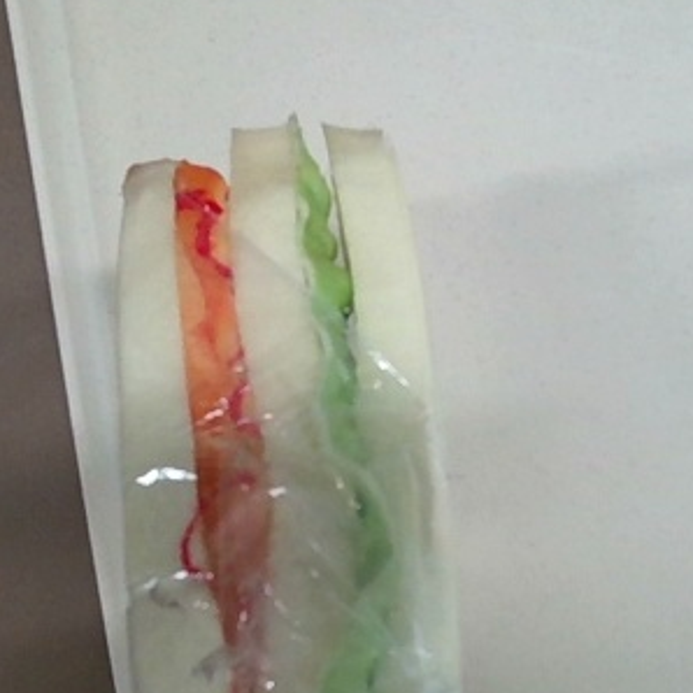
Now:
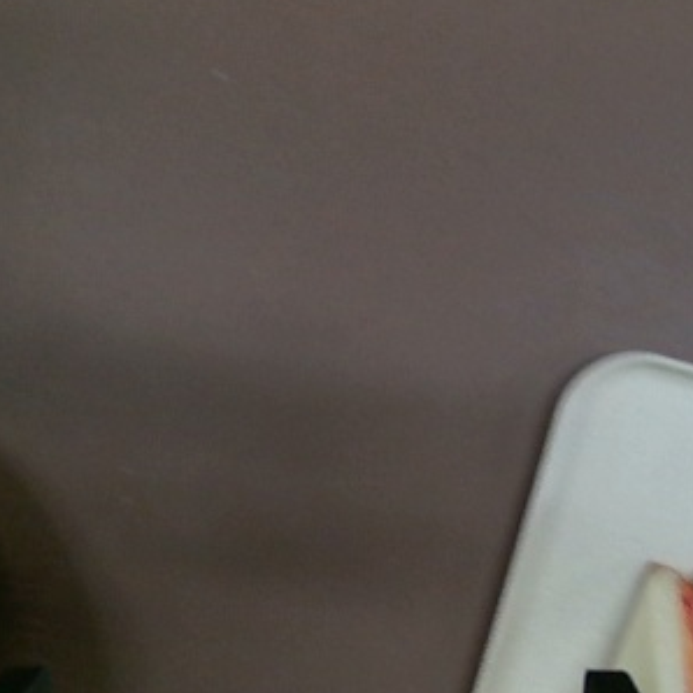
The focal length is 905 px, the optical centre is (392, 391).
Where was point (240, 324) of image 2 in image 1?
out of view
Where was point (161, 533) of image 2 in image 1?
out of view
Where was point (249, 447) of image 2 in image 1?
out of view
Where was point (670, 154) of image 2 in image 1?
out of view
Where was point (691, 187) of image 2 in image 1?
out of view
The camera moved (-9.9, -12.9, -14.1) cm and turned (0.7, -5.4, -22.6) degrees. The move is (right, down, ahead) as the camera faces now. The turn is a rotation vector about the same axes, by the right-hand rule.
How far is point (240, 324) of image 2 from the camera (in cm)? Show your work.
Same point in image 1: out of view, so can't triangulate
Estimated depth ≈ 40.3 cm
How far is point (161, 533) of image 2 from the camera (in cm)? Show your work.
Same point in image 1: out of view, so can't triangulate
Estimated depth ≈ 41.5 cm
